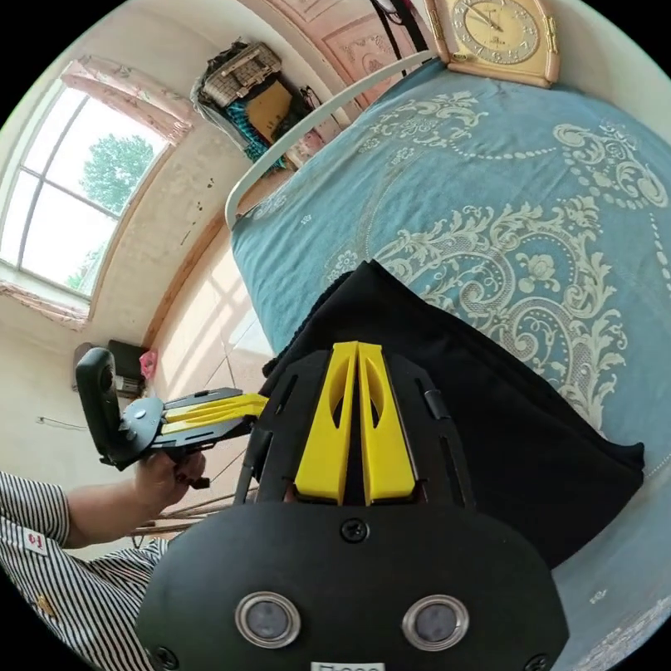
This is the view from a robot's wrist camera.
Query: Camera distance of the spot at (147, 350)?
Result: I'd estimate 273.9 centimeters.
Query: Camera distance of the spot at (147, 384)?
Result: I'd estimate 252.1 centimeters.
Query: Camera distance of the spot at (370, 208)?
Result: I'd estimate 35.3 centimeters.
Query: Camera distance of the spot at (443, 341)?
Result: I'd estimate 20.6 centimeters.
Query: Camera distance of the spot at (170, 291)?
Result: I'd estimate 251.3 centimeters.
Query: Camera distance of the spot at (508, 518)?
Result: I'd estimate 12.9 centimeters.
